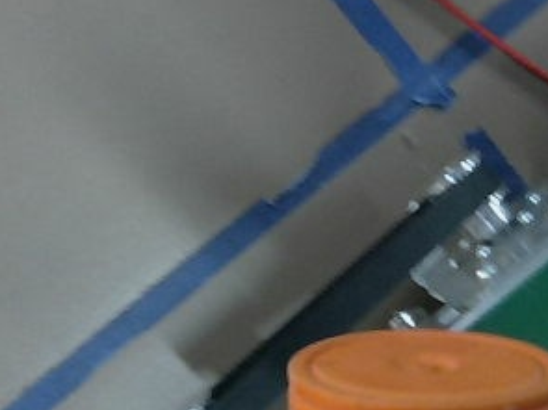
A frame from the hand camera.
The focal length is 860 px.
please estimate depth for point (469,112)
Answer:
Point (469,112) sits about 27.6 cm away.
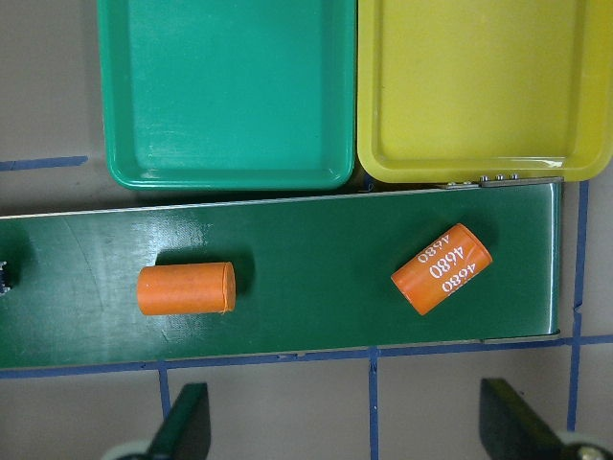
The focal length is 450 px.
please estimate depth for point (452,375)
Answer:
Point (452,375) sits about 51.8 cm away.
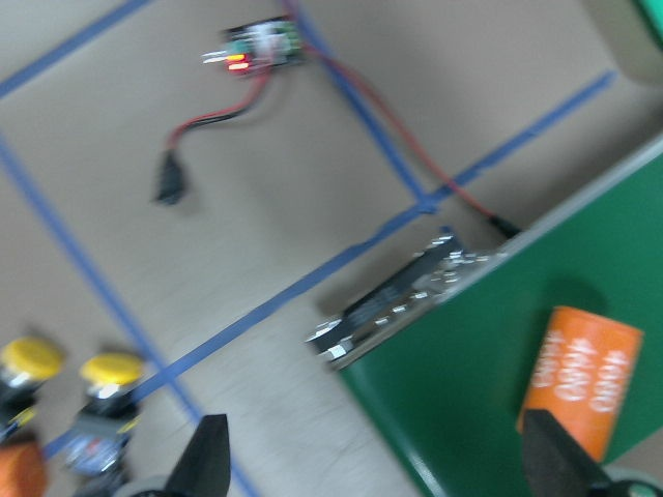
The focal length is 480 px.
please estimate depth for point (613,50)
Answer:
Point (613,50) sits about 37.7 cm away.
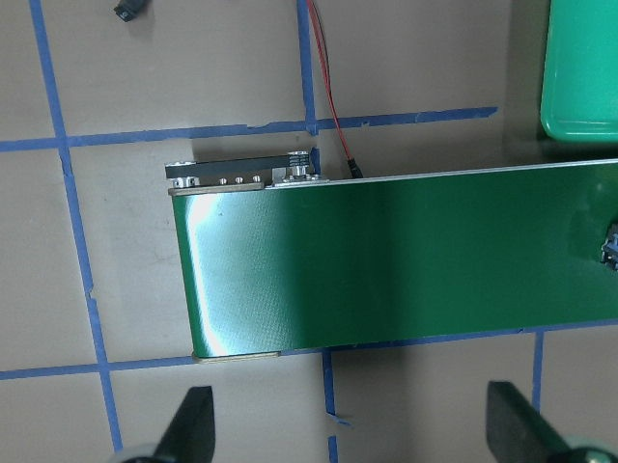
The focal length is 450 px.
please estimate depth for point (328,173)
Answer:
Point (328,173) sits about 44.6 cm away.
